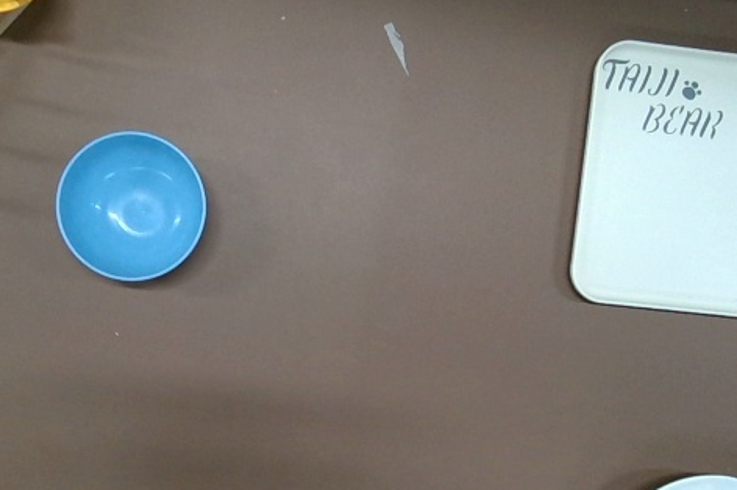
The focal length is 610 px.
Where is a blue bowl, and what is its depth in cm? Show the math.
Pixel: (133, 203)
Opposite edges: (131, 131), (131, 281)
Apparent size = 281 - 131 = 150 px
True size ≈ 13.7 cm
Depth = focal length * true size / apparent size = 610 * 13.7 / 150 = 55.7 cm
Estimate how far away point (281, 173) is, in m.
0.60
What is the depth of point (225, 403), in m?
0.61
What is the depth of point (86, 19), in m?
0.58
